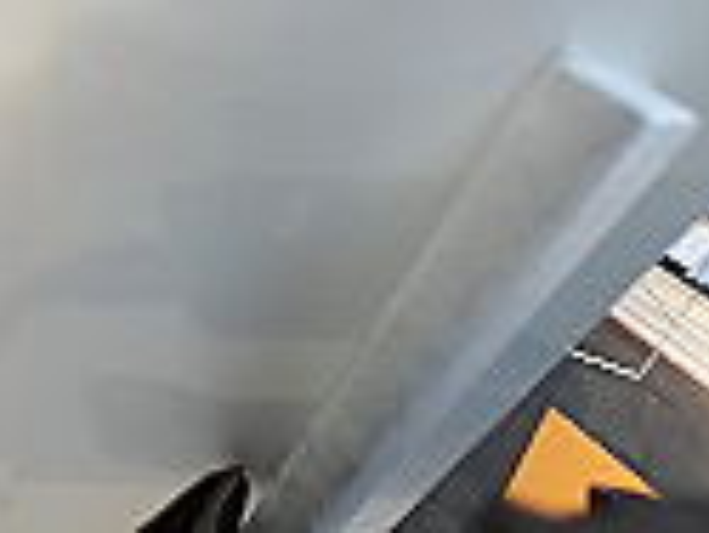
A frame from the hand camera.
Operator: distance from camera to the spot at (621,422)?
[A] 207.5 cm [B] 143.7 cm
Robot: A
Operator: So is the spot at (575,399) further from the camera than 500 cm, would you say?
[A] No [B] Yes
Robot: A
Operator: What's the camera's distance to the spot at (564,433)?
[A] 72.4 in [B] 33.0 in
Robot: A
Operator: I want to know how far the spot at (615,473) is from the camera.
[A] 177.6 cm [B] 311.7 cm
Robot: A
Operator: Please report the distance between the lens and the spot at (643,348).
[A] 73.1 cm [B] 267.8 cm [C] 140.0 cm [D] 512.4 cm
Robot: B
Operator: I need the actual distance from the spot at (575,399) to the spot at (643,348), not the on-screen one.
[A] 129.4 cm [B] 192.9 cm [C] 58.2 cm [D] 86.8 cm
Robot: D
